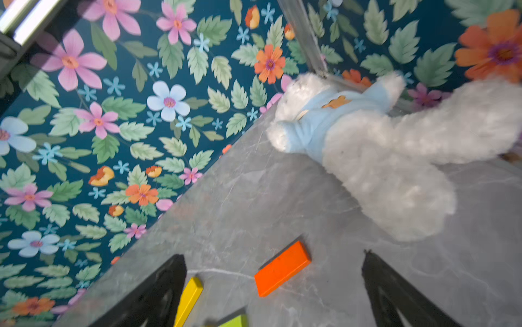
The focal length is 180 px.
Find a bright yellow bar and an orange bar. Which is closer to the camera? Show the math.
Bright yellow bar: at (193, 291), depth: about 33.3 cm
Orange bar: at (292, 260), depth: about 26.4 cm
Comparison: 26.4 < 33.3
Closer to the camera: orange bar
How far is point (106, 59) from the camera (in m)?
0.337
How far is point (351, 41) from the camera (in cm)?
36.1
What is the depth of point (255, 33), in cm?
40.4
